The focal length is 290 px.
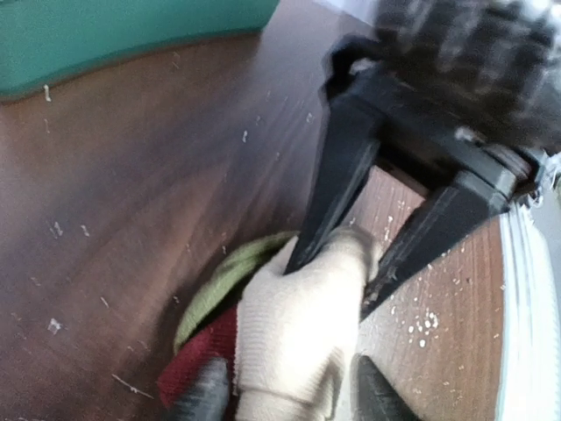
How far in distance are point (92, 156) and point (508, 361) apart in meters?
0.351

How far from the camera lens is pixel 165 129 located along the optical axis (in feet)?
0.567

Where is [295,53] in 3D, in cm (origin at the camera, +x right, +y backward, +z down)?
(0.8, -29.1, -18.1)

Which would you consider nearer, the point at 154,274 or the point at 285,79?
the point at 154,274

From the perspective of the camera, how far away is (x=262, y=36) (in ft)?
0.944

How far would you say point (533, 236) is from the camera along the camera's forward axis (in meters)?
0.324

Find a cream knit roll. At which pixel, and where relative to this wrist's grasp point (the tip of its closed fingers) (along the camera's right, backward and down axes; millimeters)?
(297, 324), offset (2, -1, -17)

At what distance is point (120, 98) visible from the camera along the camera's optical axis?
0.171 meters

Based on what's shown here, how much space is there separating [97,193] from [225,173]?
3.00 inches

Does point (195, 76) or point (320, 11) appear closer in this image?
point (195, 76)

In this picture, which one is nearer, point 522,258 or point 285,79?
point 285,79

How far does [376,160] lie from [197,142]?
11.0 cm

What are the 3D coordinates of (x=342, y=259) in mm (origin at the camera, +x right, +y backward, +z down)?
(21, -114, 16)

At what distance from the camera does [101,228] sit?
0.417ft

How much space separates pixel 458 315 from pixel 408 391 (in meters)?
0.080

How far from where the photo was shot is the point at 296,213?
18.0 cm

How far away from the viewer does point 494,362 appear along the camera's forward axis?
18.2 cm

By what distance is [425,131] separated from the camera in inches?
3.68
